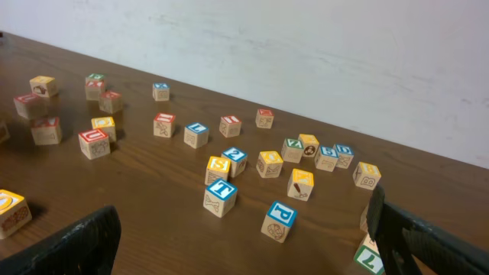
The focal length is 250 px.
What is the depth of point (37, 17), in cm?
70.9
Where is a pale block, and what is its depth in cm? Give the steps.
Pixel: (367, 175)
Edge pixels: (363, 187), (370, 164)
Apparent size = √((370 - 363)² + (187 - 164)²) = 24 px
Physical size ≈ 3.9 cm
Distance from the camera = focal length × physical size / apparent size = 250 × 3.9 / 24 = 40.6 cm
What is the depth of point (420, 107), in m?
0.54
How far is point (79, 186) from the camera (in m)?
0.31
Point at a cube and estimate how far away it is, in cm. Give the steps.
Pixel: (221, 191)
Edge pixels: (210, 210), (229, 183)
Apparent size = √((229 - 210)² + (210 - 183)²) = 33 px
Physical size ≈ 4.1 cm
Distance from the camera = focal length × physical size / apparent size = 250 × 4.1 / 33 = 31.1 cm
